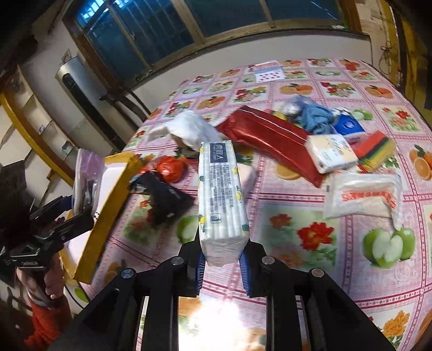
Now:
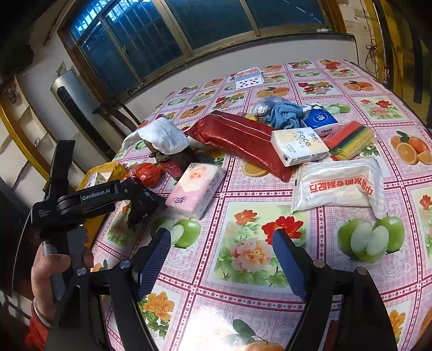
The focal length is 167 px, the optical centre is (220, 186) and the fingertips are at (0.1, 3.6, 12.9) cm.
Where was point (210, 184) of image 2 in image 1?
[245, 185]
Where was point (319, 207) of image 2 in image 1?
[348, 215]
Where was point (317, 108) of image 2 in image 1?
[345, 114]
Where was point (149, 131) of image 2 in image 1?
[180, 125]
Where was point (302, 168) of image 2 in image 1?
[334, 175]
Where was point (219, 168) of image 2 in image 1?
[252, 168]
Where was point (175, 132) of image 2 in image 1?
[207, 128]
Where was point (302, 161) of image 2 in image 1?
[335, 169]
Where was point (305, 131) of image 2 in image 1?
[337, 138]
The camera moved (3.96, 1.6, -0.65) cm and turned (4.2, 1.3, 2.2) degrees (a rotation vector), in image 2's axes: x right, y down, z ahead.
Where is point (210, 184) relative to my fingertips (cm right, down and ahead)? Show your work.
Same point in image 1: (245, 185)
Lens distortion: small
Corrected for the turn = (245, 185) rotated by (-4.2, -1.3, -2.2) degrees = (241, 196)
Parallax in x = 241 - 210 = 31 px
Pixels from centre = 241 - 220 = 21 px
Depth = (focal length * move right - pixels from centre * move ahead) / parallax = (167 * 3.96 - 21 * (-0.65)) / 31 = (661.32 - (-13.65)) / 31 = 674.97 / 31 = 21.8 cm
Right of the camera = (x - centre x) * depth / focal length = (210 - 220) * 21.8 / 167 = -1.3 cm
Down from the camera = (y - centre y) * depth / focal length = (184 - 186) * 21.8 / 167 = -0.3 cm
Offset = (right, down, depth) - fingertips = (-1.3, -0.3, 21.8) - (0.1, 3.6, 12.9) = (-1.4, -3.9, 8.9) cm
Between the fingers? no
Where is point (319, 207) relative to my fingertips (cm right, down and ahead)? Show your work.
Same point in image 1: (348, 215)
Lens distortion: too large to triangulate
Depth: about 15.8 cm
Right of the camera: about 10.9 cm
Down from the camera: about 2.3 cm
Offset = (right, down, depth) - fingertips = (10.9, 2.3, 15.8) - (0.1, 3.6, 12.9) = (10.8, -1.3, 2.9) cm
Between the fingers? no
